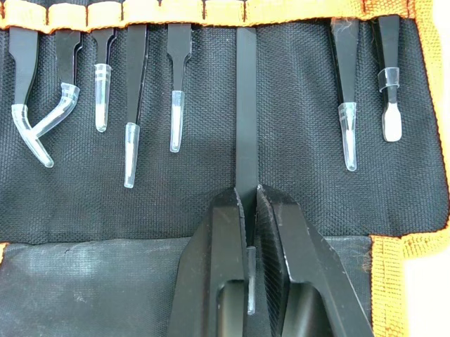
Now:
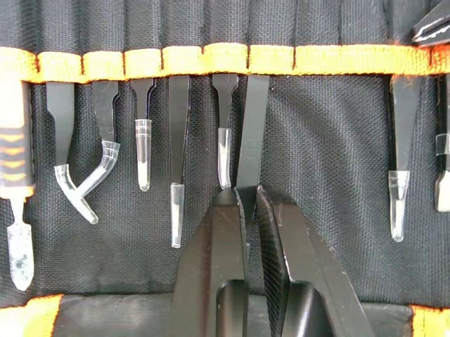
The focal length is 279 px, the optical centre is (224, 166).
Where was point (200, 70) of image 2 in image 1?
[157, 19]
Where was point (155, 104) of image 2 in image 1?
[115, 55]
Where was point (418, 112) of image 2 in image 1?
[362, 55]
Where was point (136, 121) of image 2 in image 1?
[96, 66]
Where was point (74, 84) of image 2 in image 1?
[38, 33]
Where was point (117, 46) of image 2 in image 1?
[80, 1]
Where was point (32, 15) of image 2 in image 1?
out of view
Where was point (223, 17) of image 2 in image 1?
out of view
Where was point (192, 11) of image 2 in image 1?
out of view
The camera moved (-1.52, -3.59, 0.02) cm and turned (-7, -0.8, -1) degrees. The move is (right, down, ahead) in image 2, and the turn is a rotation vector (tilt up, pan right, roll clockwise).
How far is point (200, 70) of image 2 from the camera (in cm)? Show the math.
In image 1: (157, 19)
Lens distortion: small
With the camera's turn undone = (157, 19) rotated by (7, 0.8, 1) degrees = (159, -28)
Parallax in y = -28 − 70 = -98 px
Pixels from centre = -28 − 166 = -194 px
Depth = (focal length × move down − pixels from centre × move ahead) / parallax = (279 × (-3.59) − (-194) × 0.02) / (-98) = (-1001.61 − (-3.88)) / (-98) = -997.73 / (-98) = 10.2 cm
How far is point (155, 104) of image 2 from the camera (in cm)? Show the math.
In image 1: (115, 55)
Lens distortion: small
With the camera's turn undone = (115, 55) rotated by (7, 0.8, 1) degrees = (116, 12)
Parallax in y = 12 − 104 = -92 px
Pixels from centre = 12 − 166 = -154 px
Depth = (focal length × move down − pixels from centre × move ahead) / parallax = (279 × (-3.59) − (-154) × 0.02) / (-92) = (-1001.61 − (-3.08)) / (-92) = -998.53 / (-92) = 10.9 cm
